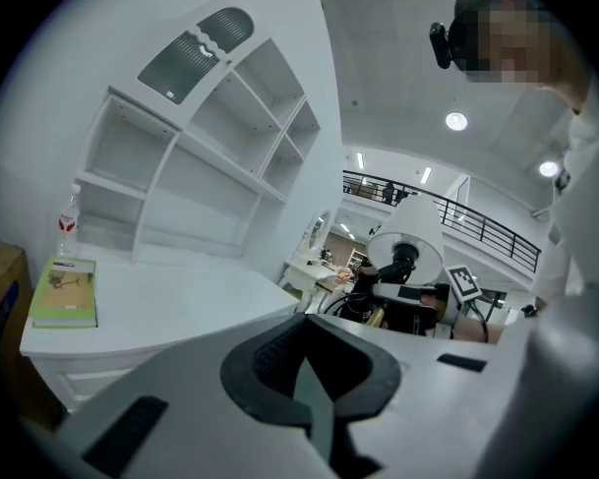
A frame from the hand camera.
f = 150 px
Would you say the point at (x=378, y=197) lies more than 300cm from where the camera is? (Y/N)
Y
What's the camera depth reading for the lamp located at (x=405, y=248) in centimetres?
25.7cm
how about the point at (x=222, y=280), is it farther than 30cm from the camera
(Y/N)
Y
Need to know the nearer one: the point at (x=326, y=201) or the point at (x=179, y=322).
the point at (x=179, y=322)
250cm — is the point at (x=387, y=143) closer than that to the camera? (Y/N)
N
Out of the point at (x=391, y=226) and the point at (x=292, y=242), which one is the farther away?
the point at (x=292, y=242)
